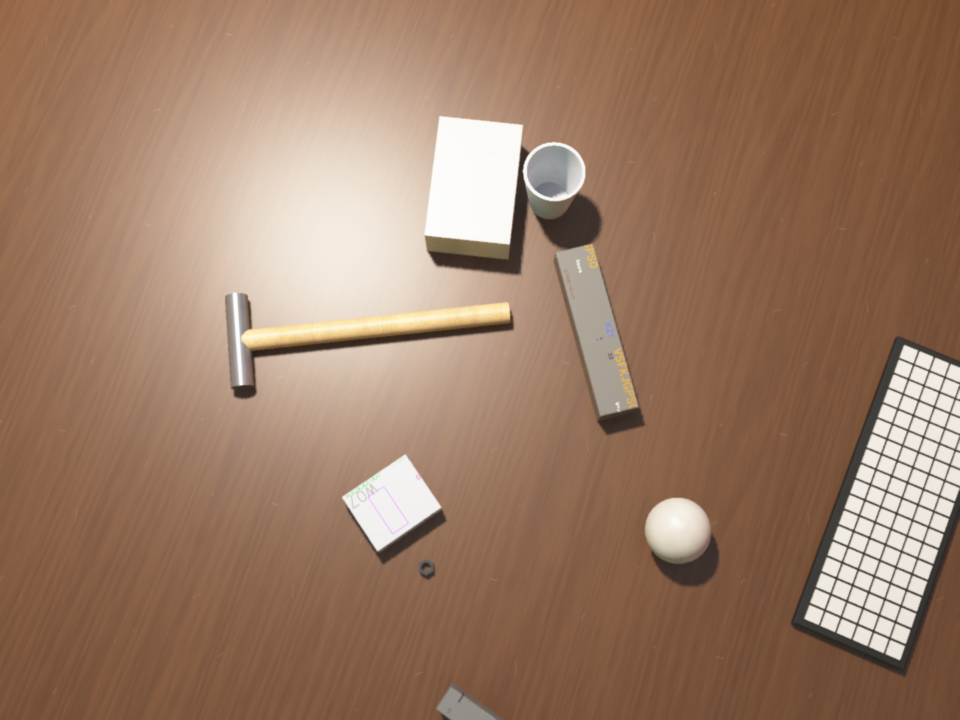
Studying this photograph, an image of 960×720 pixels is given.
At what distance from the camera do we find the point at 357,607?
128.1 cm

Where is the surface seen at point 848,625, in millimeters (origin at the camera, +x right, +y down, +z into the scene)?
(408, 294, 1261)

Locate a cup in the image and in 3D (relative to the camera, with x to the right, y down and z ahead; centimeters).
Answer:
(553,178), at (8.9, -21.9, 137.4)

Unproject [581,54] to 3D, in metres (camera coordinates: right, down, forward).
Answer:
(0.127, -0.382, 1.423)

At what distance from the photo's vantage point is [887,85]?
55.71 inches

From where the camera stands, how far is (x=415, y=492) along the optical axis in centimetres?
128.1

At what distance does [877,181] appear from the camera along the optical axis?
54.66 inches

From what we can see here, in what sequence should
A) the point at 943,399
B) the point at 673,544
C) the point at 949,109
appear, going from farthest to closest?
the point at 949,109 > the point at 943,399 > the point at 673,544

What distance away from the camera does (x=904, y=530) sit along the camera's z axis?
1283 mm

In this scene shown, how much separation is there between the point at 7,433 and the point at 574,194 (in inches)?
27.98

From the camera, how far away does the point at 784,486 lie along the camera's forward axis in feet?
4.299

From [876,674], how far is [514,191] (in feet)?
2.228

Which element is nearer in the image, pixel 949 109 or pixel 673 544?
pixel 673 544

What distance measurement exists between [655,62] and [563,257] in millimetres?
294

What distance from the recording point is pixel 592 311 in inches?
51.78

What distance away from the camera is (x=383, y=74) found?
141.7cm

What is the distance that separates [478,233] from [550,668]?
49.7 cm

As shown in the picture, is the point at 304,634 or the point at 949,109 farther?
the point at 949,109
